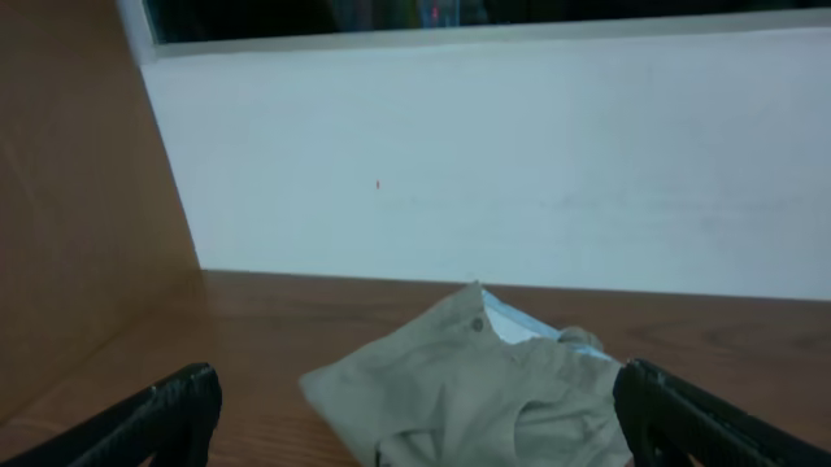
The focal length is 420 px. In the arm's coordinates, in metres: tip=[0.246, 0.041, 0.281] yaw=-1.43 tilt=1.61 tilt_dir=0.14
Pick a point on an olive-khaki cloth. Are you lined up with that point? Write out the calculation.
Olive-khaki cloth: pixel (448, 397)
Where the gripper would land if lowered vertically: below the picture
Offset right in the picture ≈ 0.024 m
Offset up in the picture ≈ 0.230 m
Picture right, in the arm's axes = (cos(yaw), sin(yaw)) = (cos(-1.43), sin(-1.43)) = (0.140, -0.990)
Picture up, in the arm's axes = (-sin(yaw), cos(yaw)) = (0.990, 0.140)
Move = offset right * picture right + offset up * picture up = 0.024 * (0.140, -0.990) + 0.230 * (0.990, 0.140) = (0.231, 0.008) m
New position = tip + move = (0.246, 0.041) + (0.231, 0.008) = (0.477, 0.049) m
Length of the move = sqrt(0.231^2 + 0.008^2) = 0.231 m
Lined up (within 0.02 m)? 0.231 >= 0.02, so no
